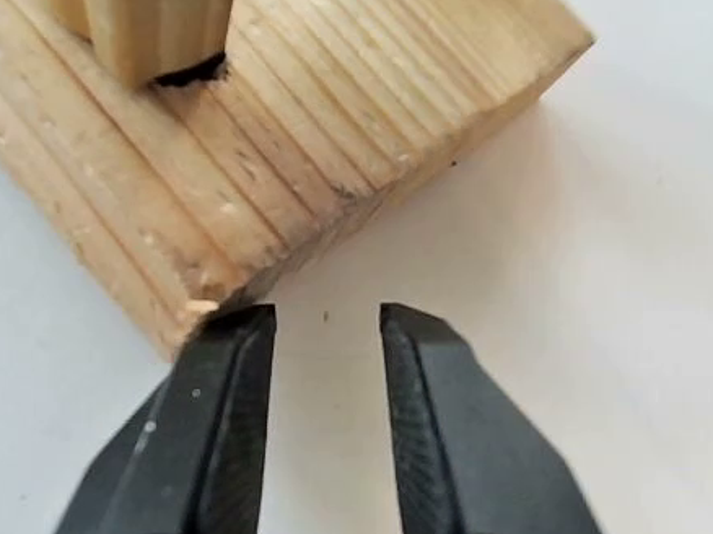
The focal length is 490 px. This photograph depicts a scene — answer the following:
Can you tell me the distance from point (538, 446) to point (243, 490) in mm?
40

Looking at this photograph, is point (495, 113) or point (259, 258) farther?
point (495, 113)

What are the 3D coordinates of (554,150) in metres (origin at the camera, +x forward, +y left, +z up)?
(0.154, -0.061, 0.036)

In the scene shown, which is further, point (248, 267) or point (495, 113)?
point (495, 113)

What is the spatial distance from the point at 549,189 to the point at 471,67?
1.87 inches

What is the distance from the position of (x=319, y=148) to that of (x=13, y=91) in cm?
5.5

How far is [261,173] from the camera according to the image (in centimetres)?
9.1

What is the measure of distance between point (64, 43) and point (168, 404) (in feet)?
0.231

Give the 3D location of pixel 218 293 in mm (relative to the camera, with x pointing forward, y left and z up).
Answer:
(82, 23, -5)

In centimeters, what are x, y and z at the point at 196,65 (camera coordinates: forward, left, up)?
(9.3, 3.0, 3.7)

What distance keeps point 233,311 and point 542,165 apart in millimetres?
107

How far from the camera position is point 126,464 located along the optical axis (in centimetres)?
6.0

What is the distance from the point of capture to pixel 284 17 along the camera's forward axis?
0.107 metres

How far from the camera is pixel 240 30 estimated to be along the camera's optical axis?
0.102 meters

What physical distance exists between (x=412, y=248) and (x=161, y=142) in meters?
0.065

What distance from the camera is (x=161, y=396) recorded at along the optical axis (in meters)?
0.066

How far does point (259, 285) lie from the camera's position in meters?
0.094

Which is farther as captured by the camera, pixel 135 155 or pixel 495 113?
pixel 495 113

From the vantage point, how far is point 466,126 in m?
0.114

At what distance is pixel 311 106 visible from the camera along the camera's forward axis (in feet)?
0.327

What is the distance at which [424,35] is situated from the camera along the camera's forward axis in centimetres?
12.0
